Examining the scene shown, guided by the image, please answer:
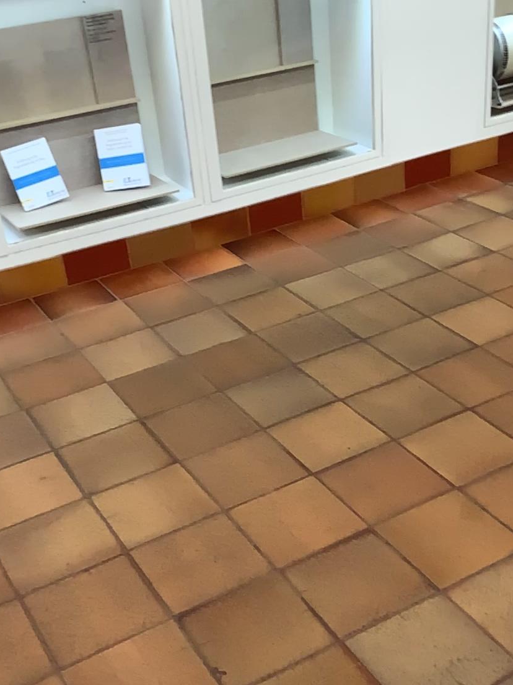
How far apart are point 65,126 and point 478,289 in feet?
5.34

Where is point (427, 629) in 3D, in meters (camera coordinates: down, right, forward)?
(0.57, 0.34, 1.93)

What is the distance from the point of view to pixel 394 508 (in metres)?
2.28

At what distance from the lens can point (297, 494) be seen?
2358 millimetres

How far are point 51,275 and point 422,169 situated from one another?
166 cm

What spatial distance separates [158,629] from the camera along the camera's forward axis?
200 cm

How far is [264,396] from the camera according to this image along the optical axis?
9.10 feet

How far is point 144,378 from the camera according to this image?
2934mm

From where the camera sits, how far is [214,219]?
3862mm

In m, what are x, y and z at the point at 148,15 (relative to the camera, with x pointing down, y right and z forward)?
(-1.12, -0.37, 3.43)

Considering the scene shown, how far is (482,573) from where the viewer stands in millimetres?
2060

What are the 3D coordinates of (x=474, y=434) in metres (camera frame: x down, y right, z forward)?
(0.24, 0.56, 2.52)

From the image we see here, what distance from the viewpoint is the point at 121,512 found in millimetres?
2359

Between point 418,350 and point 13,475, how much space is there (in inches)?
47.7

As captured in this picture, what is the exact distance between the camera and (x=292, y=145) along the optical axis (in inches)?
165

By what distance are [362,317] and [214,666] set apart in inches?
59.2
